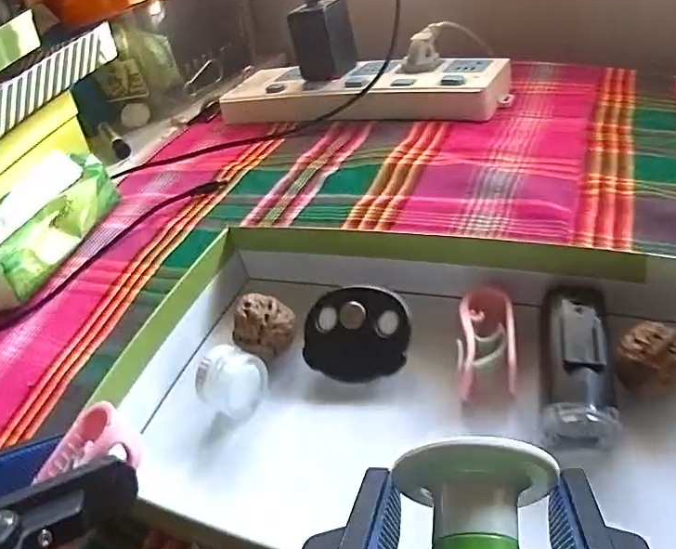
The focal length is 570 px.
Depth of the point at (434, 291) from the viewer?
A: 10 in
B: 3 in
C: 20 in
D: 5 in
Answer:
A
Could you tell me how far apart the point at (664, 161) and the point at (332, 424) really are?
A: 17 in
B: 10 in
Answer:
B
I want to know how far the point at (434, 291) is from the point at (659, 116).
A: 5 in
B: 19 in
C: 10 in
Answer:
C
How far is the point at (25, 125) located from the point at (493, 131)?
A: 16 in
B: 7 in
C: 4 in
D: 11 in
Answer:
A
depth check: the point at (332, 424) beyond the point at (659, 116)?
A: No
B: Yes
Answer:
A
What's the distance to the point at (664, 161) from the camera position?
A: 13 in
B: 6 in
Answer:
A
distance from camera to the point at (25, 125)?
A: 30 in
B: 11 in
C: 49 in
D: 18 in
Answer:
D
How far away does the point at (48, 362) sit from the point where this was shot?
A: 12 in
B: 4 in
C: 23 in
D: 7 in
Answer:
A
